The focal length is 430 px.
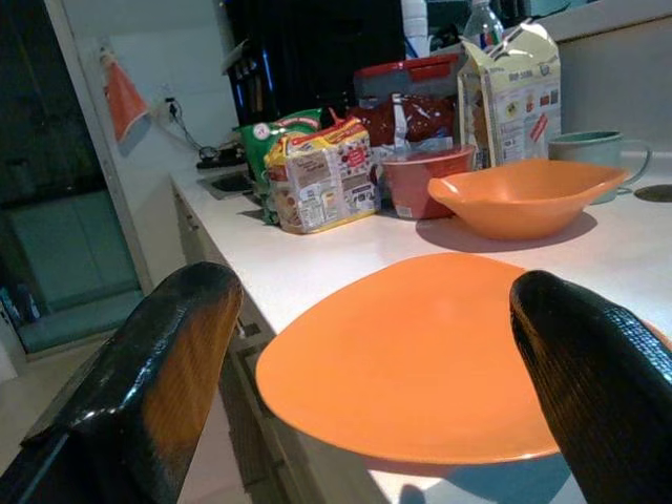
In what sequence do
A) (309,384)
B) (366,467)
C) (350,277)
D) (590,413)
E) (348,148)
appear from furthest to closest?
(348,148) > (350,277) > (309,384) > (366,467) > (590,413)

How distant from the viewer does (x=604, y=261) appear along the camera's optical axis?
1.227 ft

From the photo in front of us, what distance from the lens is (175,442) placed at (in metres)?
0.070

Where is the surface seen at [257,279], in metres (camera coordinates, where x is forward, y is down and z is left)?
(0.476, 0.030, 0.091)

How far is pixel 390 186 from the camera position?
598mm

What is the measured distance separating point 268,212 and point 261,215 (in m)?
0.065

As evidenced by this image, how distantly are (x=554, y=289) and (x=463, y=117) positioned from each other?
603mm

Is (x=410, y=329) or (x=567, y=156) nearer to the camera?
(x=410, y=329)

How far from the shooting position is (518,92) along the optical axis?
0.591 meters

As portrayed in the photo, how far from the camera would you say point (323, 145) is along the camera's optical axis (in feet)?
1.972

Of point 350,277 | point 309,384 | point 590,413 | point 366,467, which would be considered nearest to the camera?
point 590,413

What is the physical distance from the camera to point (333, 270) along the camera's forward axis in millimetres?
466

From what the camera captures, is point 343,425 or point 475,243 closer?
point 343,425

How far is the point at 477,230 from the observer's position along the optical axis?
0.479 meters

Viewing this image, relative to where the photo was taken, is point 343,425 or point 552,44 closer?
point 343,425

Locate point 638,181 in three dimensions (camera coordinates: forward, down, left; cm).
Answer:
(57.0, -9.8, -40.6)

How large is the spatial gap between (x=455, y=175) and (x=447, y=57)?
0.253 metres

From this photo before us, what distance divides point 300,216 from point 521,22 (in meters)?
0.512

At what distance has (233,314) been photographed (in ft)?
0.323

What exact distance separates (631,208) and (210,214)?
0.694 m

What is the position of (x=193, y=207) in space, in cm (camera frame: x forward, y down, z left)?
(93.8, -10.1, 32.2)

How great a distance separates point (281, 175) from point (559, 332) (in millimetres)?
542

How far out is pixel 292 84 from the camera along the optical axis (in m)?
0.708
